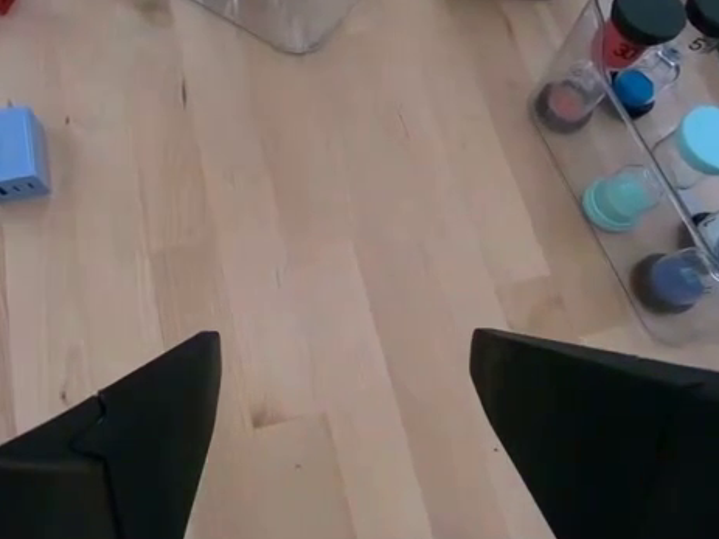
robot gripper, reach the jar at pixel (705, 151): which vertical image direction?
up
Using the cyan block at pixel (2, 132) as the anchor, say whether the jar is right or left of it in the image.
right
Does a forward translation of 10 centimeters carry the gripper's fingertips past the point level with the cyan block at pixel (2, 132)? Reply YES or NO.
NO
